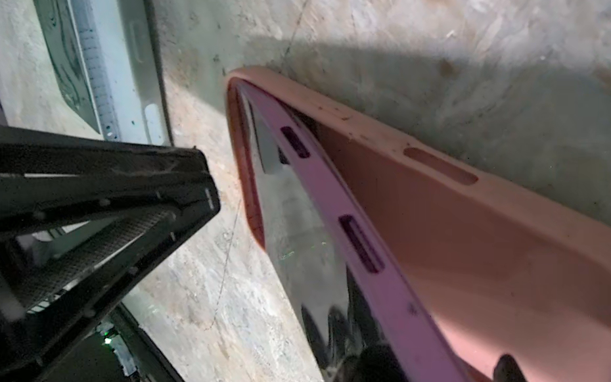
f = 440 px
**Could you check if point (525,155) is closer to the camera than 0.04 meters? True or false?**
false

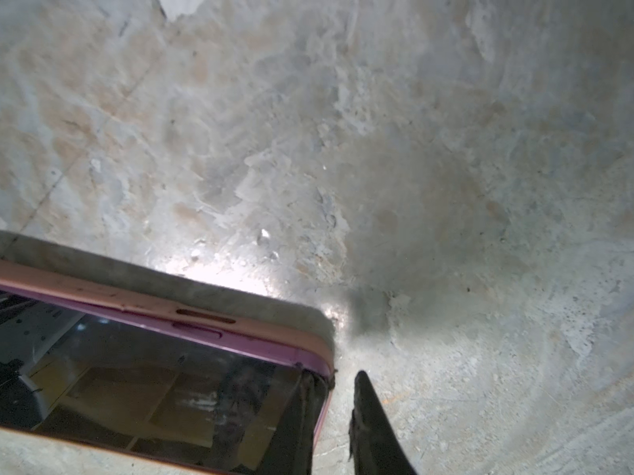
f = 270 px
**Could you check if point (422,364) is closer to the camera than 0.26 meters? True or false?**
true

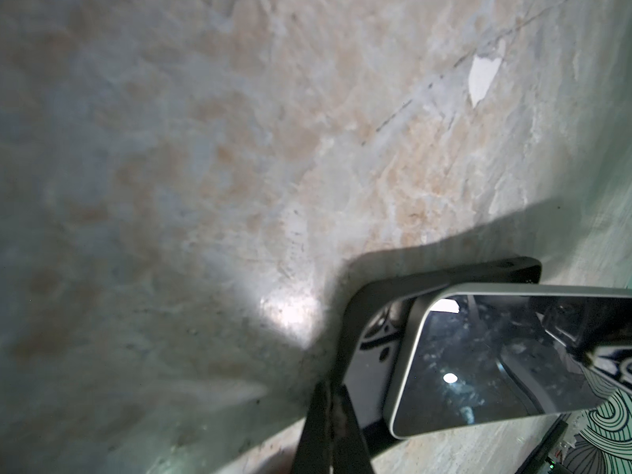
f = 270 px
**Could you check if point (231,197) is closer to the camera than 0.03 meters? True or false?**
false

